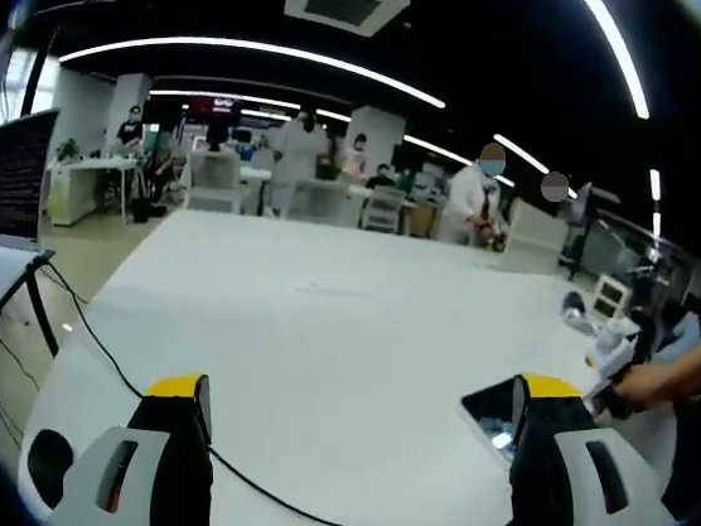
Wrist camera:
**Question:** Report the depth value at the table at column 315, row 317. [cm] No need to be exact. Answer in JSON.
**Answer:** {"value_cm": 52}

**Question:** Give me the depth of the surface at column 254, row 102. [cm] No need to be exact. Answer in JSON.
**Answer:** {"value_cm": 504}

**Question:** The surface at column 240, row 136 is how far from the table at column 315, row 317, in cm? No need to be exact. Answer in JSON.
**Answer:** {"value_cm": 617}

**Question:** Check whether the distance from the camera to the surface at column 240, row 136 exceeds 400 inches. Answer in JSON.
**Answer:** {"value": false}

